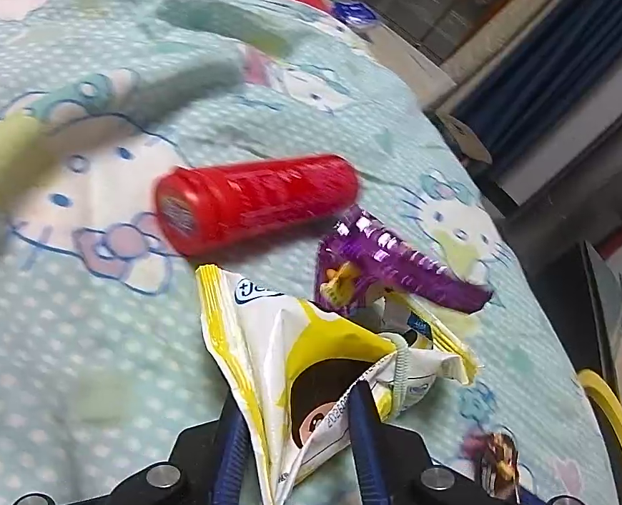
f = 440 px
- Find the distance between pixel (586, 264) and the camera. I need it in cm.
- Roughly 114.3 cm
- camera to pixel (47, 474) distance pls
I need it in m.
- Roughly 0.081 m
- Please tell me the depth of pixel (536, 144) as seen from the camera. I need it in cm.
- Roughly 196.2 cm
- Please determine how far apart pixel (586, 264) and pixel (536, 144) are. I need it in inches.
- Roughly 41.2 in
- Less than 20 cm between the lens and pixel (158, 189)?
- Yep
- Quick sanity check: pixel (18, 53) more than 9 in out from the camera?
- Nope
